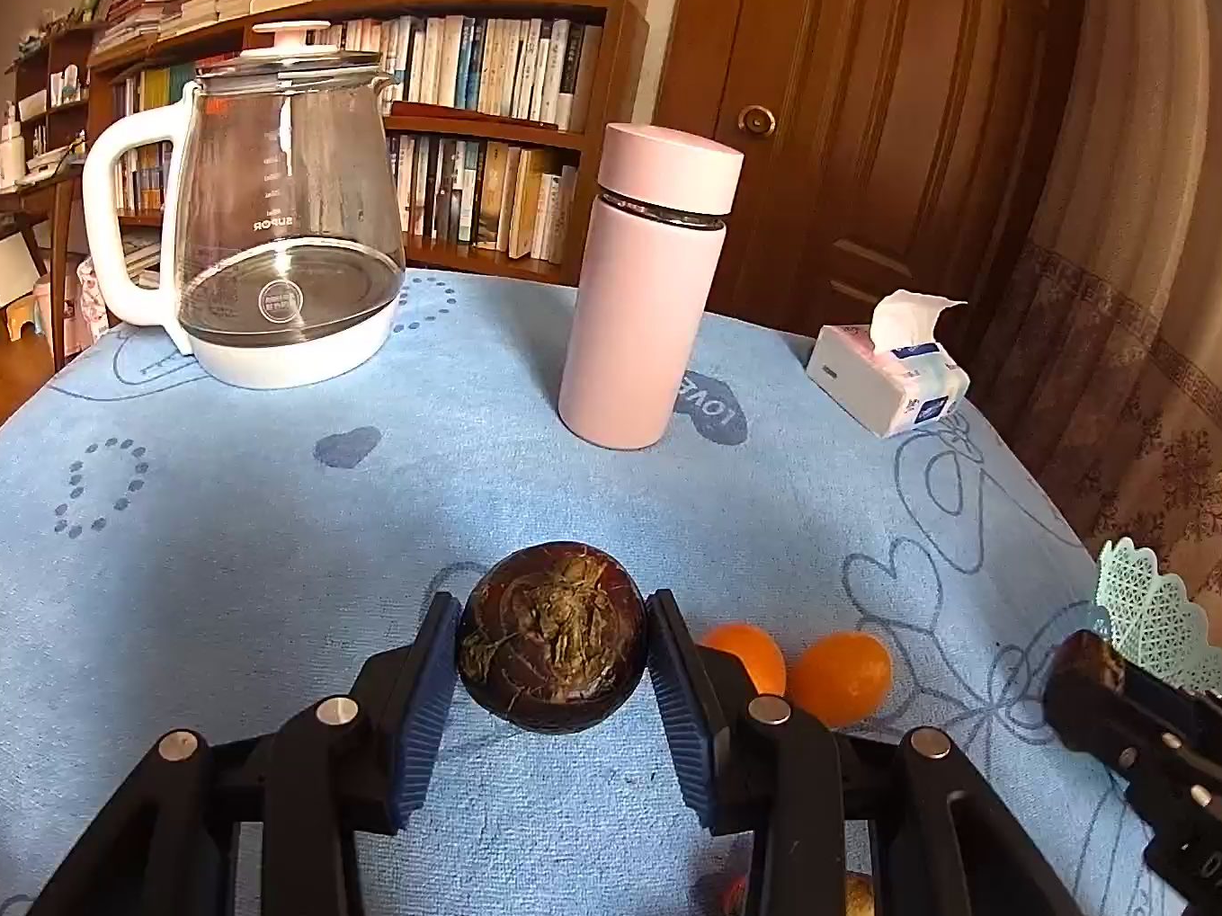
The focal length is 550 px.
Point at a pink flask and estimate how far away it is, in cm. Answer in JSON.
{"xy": [665, 184], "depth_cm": 20.5}
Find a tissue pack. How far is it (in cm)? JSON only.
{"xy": [885, 371], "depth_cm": 33.7}
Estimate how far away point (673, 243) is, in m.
0.221
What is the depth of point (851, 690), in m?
0.164
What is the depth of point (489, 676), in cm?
10.4
